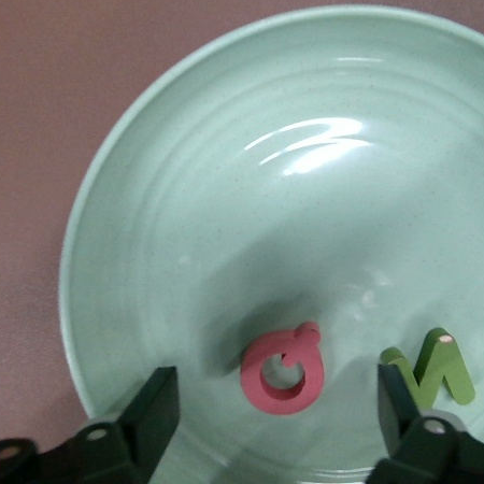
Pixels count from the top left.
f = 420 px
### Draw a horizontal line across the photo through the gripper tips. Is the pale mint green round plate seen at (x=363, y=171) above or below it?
above

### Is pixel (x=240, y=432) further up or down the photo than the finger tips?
down

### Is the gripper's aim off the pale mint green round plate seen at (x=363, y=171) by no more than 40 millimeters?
no

